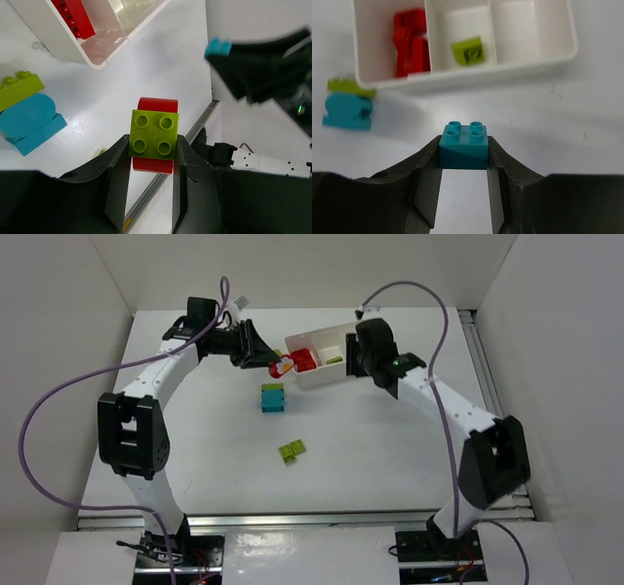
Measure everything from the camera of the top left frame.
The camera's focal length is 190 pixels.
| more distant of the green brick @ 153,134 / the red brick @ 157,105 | the red brick |
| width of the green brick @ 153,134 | 3.1 cm |
